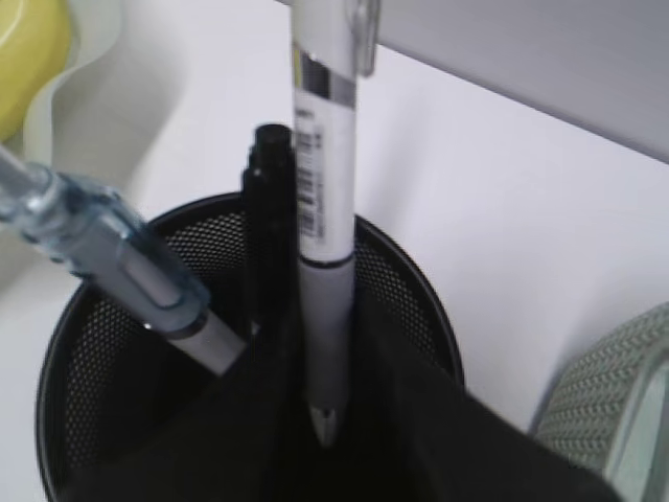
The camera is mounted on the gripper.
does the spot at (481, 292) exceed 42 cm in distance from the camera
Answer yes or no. No
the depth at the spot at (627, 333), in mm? 160 mm
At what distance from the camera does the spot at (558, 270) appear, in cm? 21.8 cm
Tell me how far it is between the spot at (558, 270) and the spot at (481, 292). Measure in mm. 36 mm
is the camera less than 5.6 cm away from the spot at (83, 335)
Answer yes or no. No
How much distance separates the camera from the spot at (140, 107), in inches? 8.7 in
